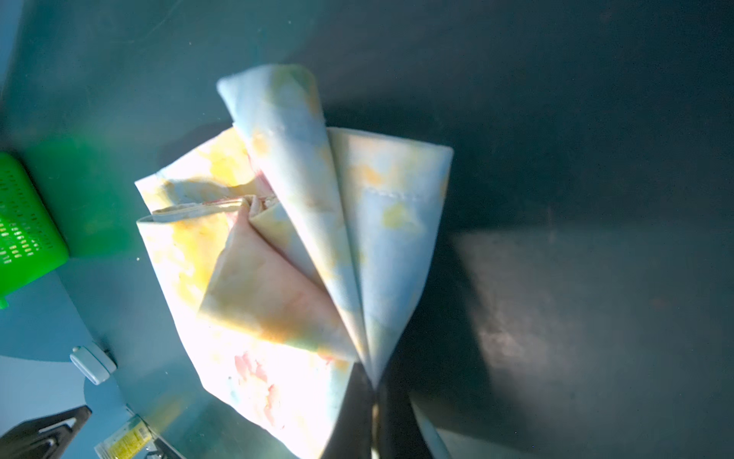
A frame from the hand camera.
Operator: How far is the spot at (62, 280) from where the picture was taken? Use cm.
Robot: 62.7 cm from the camera.
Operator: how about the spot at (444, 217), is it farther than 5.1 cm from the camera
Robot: yes
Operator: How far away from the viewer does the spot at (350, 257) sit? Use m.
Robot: Roughly 0.096 m from the viewpoint.
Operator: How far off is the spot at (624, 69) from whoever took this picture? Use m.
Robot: Depth: 0.070 m.
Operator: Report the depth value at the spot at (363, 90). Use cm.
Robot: I'd estimate 10.6 cm.
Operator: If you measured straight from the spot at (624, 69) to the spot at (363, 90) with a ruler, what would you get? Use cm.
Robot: approx 8.1 cm
